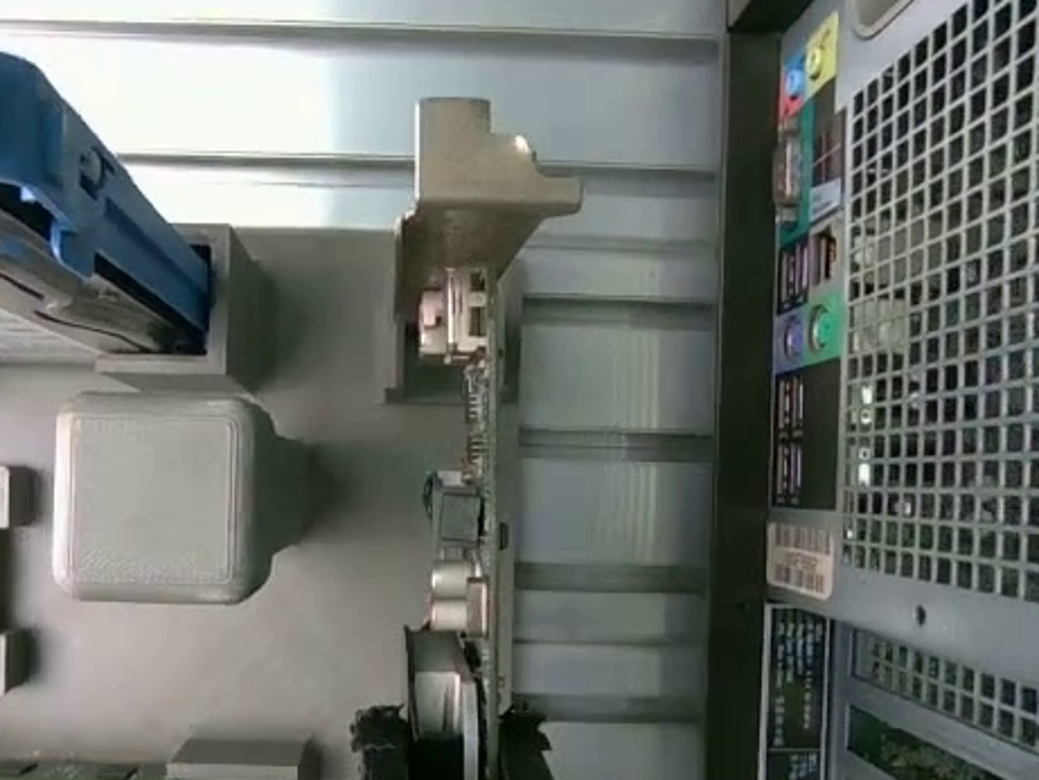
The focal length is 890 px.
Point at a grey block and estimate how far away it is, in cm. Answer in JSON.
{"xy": [203, 758], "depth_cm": 24.4}
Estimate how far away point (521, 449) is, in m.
0.27
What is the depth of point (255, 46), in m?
0.27
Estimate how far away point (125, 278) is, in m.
0.17
